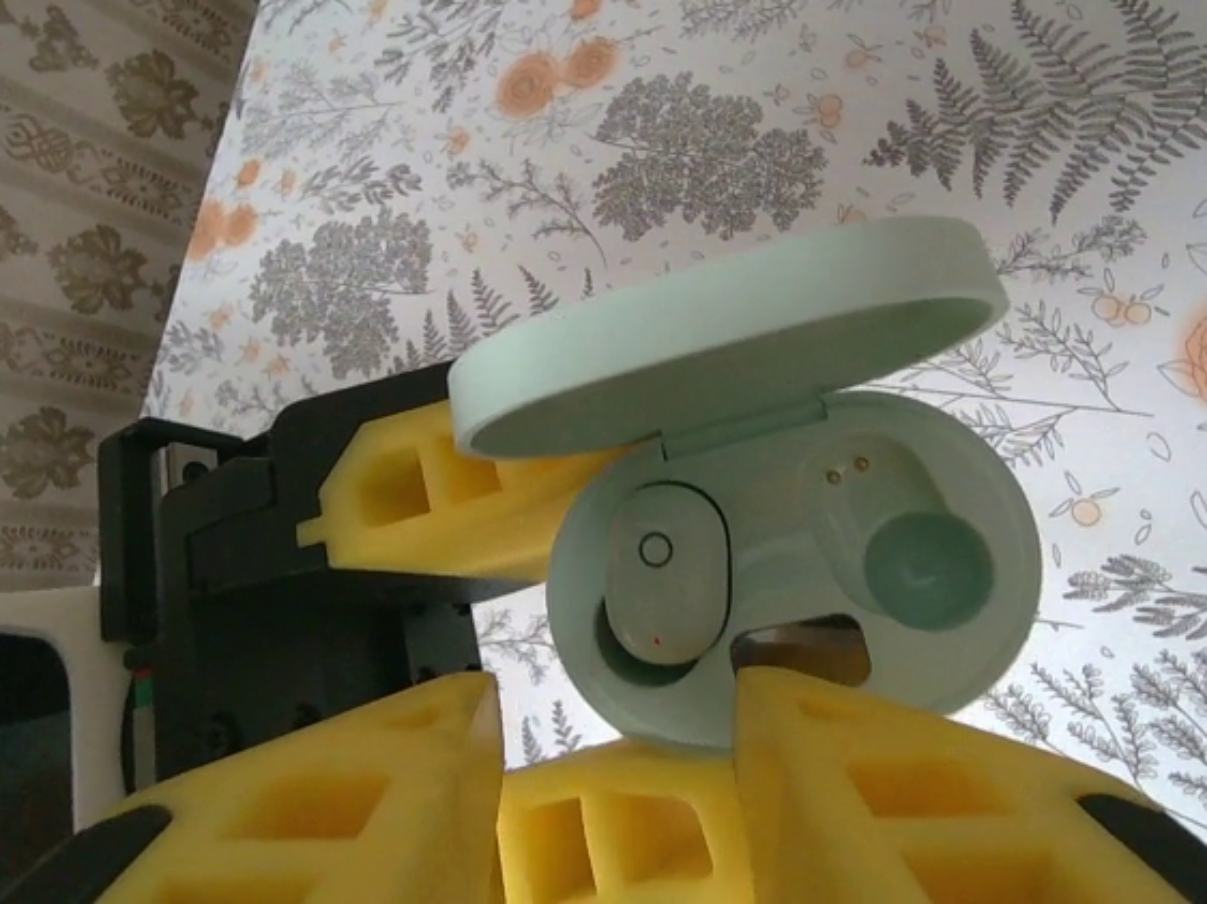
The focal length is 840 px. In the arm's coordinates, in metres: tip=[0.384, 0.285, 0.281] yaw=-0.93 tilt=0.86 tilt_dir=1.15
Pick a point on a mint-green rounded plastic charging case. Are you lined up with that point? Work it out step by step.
Mint-green rounded plastic charging case: pixel (870, 512)
Spot straight below the gripper: (652, 701)
Gap right in the image ≈ 0.025 m
Gap up in the image ≈ 0.022 m
Image right, in the arm's axes = (cos(yaw), sin(yaw)) = (cos(-0.93), sin(-0.93)) = (0.598, -0.802)
Image up, in the arm's axes = (-sin(yaw), cos(yaw)) = (0.802, 0.598)
Move = gap right · image right + gap up · image up = 0.025 · (0.598, -0.802) + 0.022 · (0.802, 0.598) = (0.033, -0.007) m
New position = tip + move = (0.384, 0.285) + (0.033, -0.007) = (0.417, 0.278) m
Length of the move = √(0.033² + (-0.007)²) = 0.034 m
Lined up (within 0.02 m)? 0.034 ≥ 0.02, so no
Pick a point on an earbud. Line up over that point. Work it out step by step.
Earbud: pixel (671, 540)
Spot straight below the gripper: (652, 701)
Gap right in the image ≈ 0.004 m
Gap up in the image ≈ 0.020 m
Image right, in the arm's axes = (cos(yaw), sin(yaw)) = (cos(-0.93), sin(-0.93)) = (0.598, -0.802)
Image up, in the arm's axes = (-sin(yaw), cos(yaw)) = (0.802, 0.598)
Move = gap right · image right + gap up · image up = 0.004 · (0.598, -0.802) + 0.020 · (0.802, 0.598) = (0.018, 0.009) m
New position = tip + move = (0.384, 0.285) + (0.018, 0.009) = (0.402, 0.294) m
Length of the move = √(0.018² + 0.009²) = 0.02012 m
Already lined up (within 0.02 m)? 0.02012 ≥ 0.02, so no
